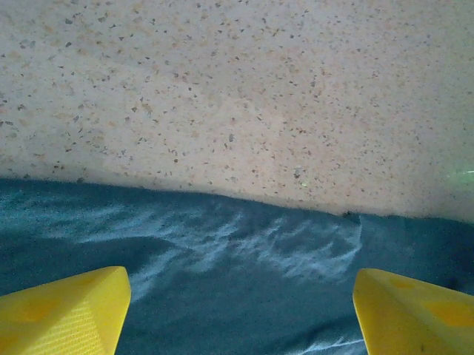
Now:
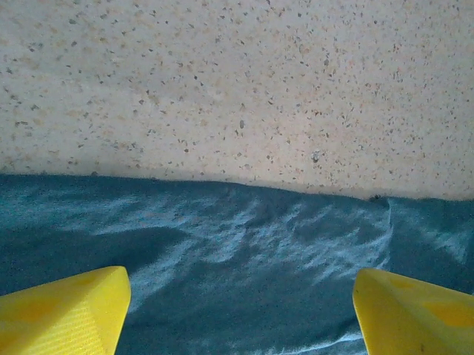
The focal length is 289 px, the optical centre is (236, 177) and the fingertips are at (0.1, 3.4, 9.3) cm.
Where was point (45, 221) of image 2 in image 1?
[28, 228]
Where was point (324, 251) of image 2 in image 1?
[300, 263]
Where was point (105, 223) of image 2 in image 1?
[91, 232]
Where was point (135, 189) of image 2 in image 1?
[124, 198]
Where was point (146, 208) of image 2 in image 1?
[133, 218]
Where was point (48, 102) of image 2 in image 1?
[36, 103]
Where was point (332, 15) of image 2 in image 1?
[321, 40]
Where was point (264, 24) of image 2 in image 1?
[259, 42]
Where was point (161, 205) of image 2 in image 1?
[149, 215]
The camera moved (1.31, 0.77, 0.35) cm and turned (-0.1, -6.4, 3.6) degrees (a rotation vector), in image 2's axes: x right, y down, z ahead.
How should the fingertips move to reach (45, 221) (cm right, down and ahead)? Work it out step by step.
Match in image 1: (28, 228)
Lens distortion: small
Without the rotation = (28, 228) rotated by (0.1, 6.4, -3.6) degrees = (77, 235)
Shift in x = 77 - 45 = 32 px
Pixels from centre = 77 - 236 = -159 px
Depth = (focal length * move right - pixels from centre * move ahead) / shift = (289 * 1.31 - (-159) * 0.35) / 32 = (378.59 - (-55.65)) / 32 = 434.24 / 32 = 13.6 cm
Right of the camera = (x - centre x) * depth / focal length = (45 - 236) * 13.6 / 289 = -9.0 cm
Down from the camera = (y - centre y) * depth / focal length = (221 - 177) * 13.6 / 289 = 2.1 cm
From the fingertips = (right, down, depth) - fingertips = (-9.0, 2.1, 13.6) - (0.1, 3.4, 9.3) = (-9.1, -1.3, 4.3) cm
Between the fingers? no
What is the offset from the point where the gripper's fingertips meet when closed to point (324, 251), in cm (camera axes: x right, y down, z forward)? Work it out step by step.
Match in image 1: (300, 263)
Lens distortion: small
Without the rotation = (300, 263) rotated by (0.1, 6.4, -3.6) degrees = (340, 260)
Shift in x = 340 - 324 = 16 px
Pixels from centre = 340 - 236 = 104 px
Depth = (focal length * move right - pixels from centre * move ahead) / shift = (289 * 1.31 - 104 * 0.35) / 16 = (378.59 - 36.4) / 16 = 342.19 / 16 = 21.4 cm
Right of the camera = (x - centre x) * depth / focal length = (324 - 236) * 21.4 / 289 = 6.5 cm
Down from the camera = (y - centre y) * depth / focal length = (251 - 177) * 21.4 / 289 = 5.5 cm
From the fingertips = (right, down, depth) - fingertips = (6.5, 5.5, 21.4) - (0.1, 3.4, 9.3) = (6.4, 2.1, 12.1) cm
Between the fingers? no
